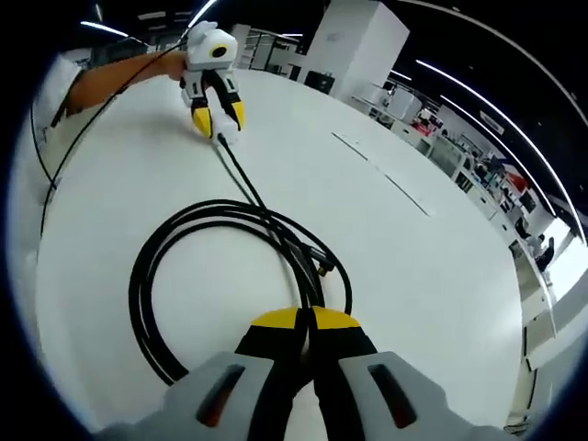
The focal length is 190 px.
Work out how far the surface at 376,234 is from the camera's viewpoint.
22.3 cm
Figure out the depth difference between the surface at 329,68 and the closer surface at 254,256
220.6 cm
At what distance from the camera does the surface at 447,213 appear?
37.5 cm
At what distance from the camera does the surface at 156,130 appear?
23.9 cm
Is the surface at 182,176 at a shallower depth than the surface at 338,97? (yes/no)
yes
